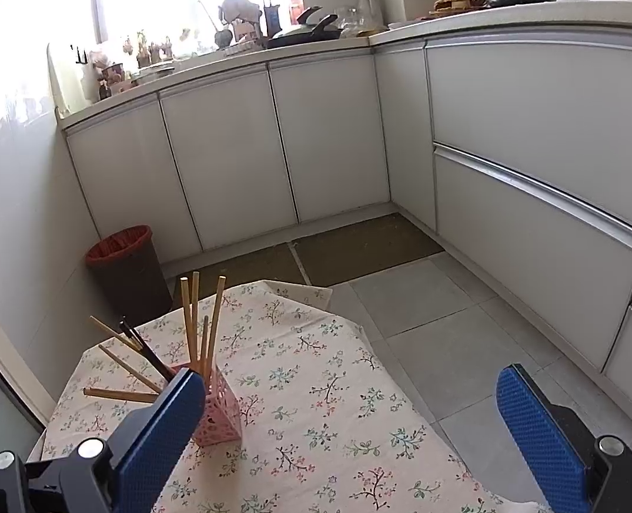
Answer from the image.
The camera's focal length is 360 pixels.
distance camera to the holder at pixel (223, 415)	41.8 centimeters
the surface at (266, 99) to the surface at (381, 331) depth separation	25.8 centimeters
closest between the surface at (137, 67) and the surface at (279, 437)	The surface at (279, 437)
depth at the surface at (408, 124)	115.8 centimeters
shallower of the surface at (359, 441) and the surface at (358, 360)	The surface at (359, 441)
